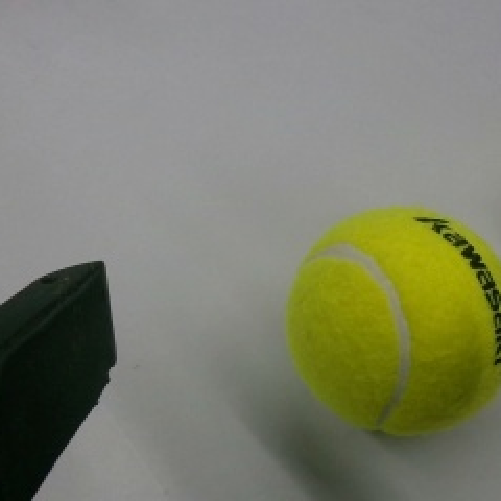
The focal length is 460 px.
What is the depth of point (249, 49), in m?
0.252
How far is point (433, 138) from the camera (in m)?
0.219
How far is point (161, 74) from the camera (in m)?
0.240
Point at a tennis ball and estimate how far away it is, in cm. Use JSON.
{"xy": [403, 307], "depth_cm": 10.7}
